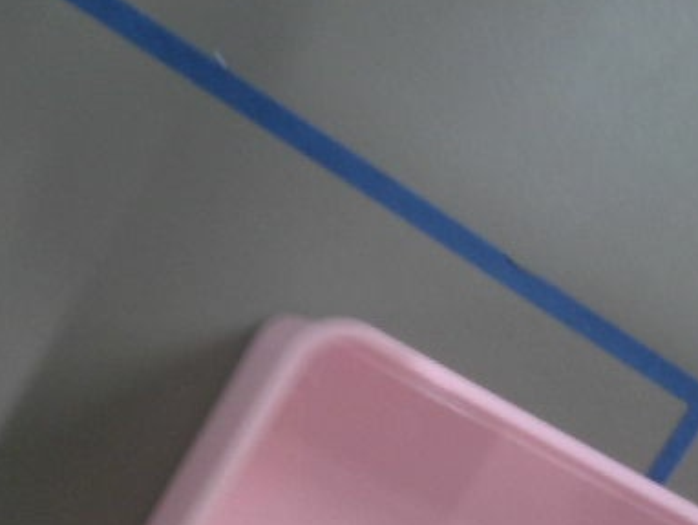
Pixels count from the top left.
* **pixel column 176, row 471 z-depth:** 28.7 centimeters.
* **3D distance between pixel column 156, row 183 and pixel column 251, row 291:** 4.8 centimeters.
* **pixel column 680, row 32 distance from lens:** 32.1 centimeters.
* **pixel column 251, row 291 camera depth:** 29.1 centimeters.
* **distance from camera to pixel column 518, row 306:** 31.4 centimeters.
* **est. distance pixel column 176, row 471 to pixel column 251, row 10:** 15.7 centimeters.
